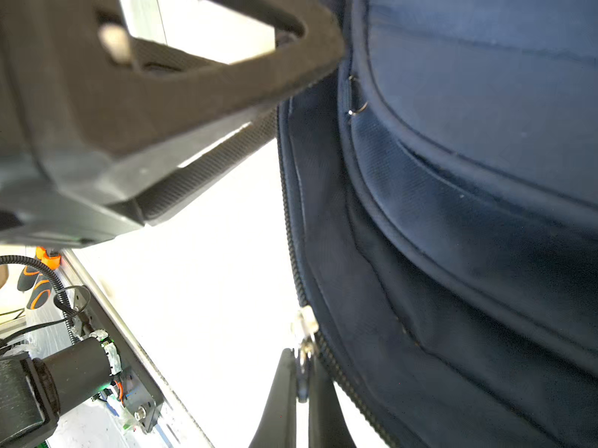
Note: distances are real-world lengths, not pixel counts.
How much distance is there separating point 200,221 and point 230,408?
0.168 metres

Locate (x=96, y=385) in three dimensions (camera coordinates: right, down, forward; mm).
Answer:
(-239, 179, 302)

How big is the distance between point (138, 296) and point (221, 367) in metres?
0.137

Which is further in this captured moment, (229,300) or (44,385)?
(44,385)

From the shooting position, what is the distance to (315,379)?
0.075 m

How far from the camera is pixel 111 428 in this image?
34.0 cm

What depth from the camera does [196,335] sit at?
9.79 inches

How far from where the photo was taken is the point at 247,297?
0.668ft

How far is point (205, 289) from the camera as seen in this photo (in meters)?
0.230

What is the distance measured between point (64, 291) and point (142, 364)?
17.6cm

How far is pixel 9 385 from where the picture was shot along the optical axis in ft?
0.824

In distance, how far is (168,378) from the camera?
0.952ft

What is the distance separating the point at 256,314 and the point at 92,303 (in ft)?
0.946

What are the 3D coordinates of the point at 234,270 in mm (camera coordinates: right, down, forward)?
(-52, 36, 206)

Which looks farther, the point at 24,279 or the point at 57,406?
the point at 24,279

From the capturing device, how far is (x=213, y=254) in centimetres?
21.6

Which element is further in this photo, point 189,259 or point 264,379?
point 189,259

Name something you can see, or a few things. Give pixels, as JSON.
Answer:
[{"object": "bag", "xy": [480, 195]}]
